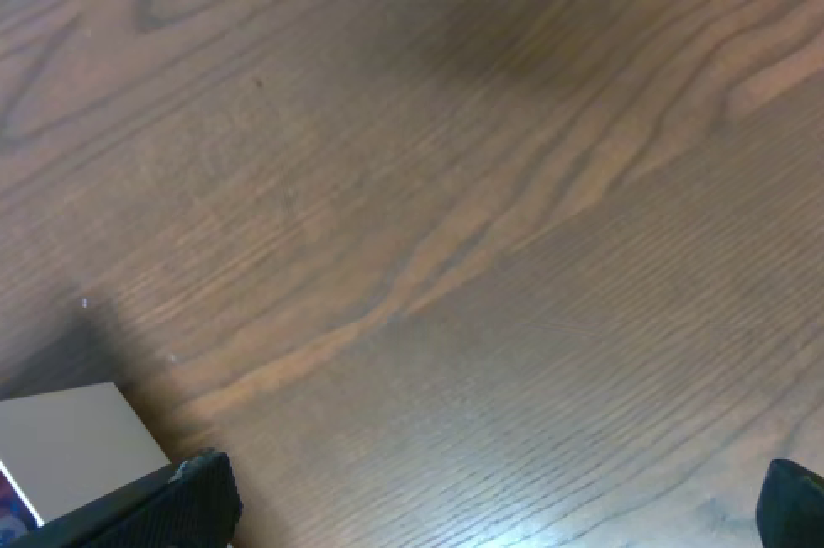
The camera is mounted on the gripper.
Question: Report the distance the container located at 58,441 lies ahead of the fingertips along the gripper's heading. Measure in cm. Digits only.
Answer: 15.9

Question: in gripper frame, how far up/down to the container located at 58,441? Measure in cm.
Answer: down by 11.9

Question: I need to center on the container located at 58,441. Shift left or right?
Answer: left

